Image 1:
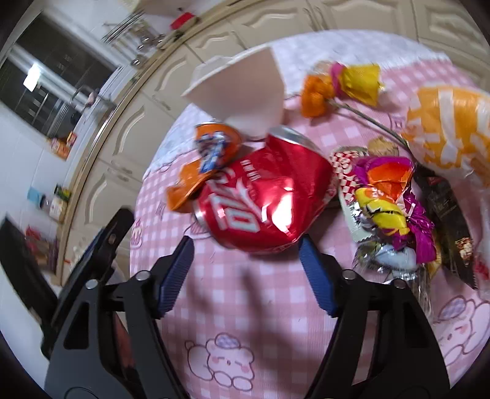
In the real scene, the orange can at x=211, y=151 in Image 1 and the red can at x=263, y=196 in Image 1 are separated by 7 cm, point to point.
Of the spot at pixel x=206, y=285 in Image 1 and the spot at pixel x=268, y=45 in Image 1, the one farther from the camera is the spot at pixel x=206, y=285 in Image 1.
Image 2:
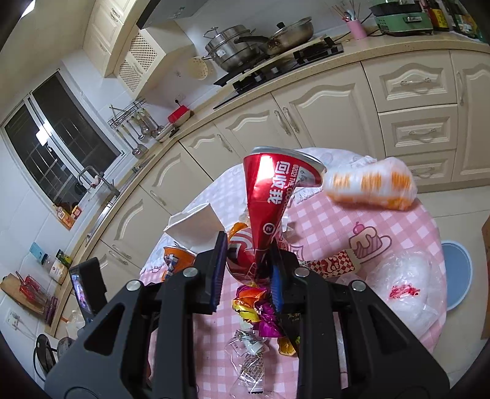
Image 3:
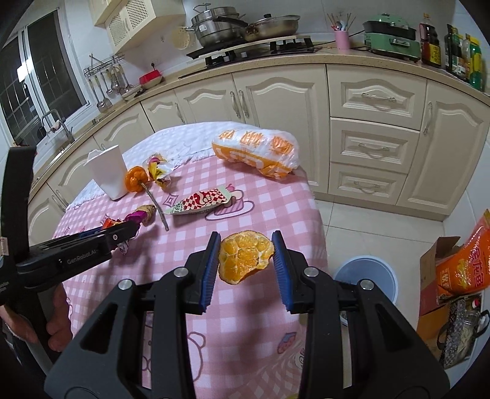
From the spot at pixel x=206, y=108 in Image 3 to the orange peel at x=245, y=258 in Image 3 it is 97 cm.
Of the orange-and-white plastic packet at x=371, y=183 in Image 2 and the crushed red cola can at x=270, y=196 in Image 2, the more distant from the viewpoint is the orange-and-white plastic packet.
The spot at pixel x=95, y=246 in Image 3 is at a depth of 10 cm.
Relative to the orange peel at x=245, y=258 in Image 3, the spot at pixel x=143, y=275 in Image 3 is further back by 6 cm.
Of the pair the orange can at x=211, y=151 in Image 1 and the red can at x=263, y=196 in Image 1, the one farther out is the orange can.
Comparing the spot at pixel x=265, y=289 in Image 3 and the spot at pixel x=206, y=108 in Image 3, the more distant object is the spot at pixel x=206, y=108 in Image 3.
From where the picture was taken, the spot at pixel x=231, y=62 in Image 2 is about 90 cm away.
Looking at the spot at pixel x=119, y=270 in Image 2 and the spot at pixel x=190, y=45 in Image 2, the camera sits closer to the spot at pixel x=119, y=270 in Image 2.
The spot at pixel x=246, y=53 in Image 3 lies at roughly 72 cm from the camera.
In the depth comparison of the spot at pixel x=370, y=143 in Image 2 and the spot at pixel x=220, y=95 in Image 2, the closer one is the spot at pixel x=370, y=143 in Image 2.
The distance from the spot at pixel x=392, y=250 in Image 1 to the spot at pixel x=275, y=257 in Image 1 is 9 cm.
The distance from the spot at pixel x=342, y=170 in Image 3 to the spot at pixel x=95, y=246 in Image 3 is 93 cm.
